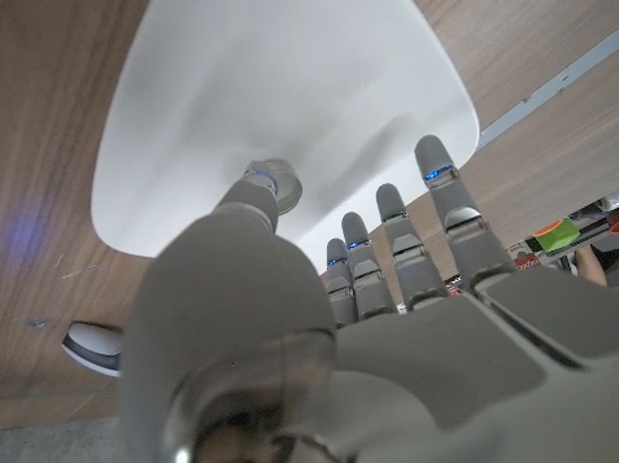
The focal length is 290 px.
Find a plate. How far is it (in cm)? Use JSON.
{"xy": [208, 100], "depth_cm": 14.4}
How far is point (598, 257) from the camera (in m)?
1.299
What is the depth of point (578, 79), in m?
0.207
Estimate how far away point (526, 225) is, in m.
0.379
